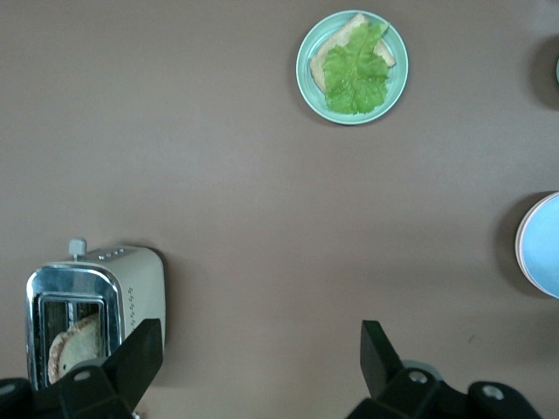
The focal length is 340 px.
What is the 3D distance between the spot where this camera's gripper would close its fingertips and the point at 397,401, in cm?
8.5

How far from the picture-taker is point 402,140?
0.62 meters

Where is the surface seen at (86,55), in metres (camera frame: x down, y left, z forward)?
(-0.304, 0.378, 0.646)

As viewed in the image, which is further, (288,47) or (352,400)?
(352,400)

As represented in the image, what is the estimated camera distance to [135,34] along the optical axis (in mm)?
637

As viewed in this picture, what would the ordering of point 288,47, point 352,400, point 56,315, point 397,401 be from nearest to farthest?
point 397,401 → point 56,315 → point 288,47 → point 352,400

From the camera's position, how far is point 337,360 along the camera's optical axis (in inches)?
25.89

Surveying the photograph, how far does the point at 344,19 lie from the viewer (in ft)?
1.96

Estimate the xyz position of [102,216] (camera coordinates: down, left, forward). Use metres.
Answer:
(0.005, 0.355, 0.666)

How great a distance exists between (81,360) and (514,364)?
0.76 metres

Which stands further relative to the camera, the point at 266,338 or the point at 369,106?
the point at 266,338

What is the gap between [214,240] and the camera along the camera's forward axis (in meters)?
0.66

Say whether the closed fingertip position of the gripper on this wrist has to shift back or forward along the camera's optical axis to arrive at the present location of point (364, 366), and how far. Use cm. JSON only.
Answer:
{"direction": "back", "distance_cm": 2.1}

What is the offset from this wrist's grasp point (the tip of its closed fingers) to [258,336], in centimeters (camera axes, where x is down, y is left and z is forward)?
(18.0, 3.5, 50.0)

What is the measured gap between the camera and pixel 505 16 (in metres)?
0.59

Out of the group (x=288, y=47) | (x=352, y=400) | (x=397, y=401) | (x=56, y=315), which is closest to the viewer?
(x=397, y=401)

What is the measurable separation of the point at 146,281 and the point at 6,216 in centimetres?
34.9

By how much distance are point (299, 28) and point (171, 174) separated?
361 mm

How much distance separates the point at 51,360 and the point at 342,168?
54.9 centimetres

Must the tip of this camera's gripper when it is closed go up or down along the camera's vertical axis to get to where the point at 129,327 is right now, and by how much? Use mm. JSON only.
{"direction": "down", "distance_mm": 120}

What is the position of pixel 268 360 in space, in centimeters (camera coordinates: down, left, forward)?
(29.0, 2.7, 66.6)

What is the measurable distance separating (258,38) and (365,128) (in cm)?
25.9

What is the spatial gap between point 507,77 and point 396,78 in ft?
0.66

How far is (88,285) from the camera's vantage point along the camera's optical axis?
514mm

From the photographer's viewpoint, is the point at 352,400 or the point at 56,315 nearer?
the point at 56,315

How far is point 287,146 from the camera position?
635 millimetres

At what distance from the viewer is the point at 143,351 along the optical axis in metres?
0.13
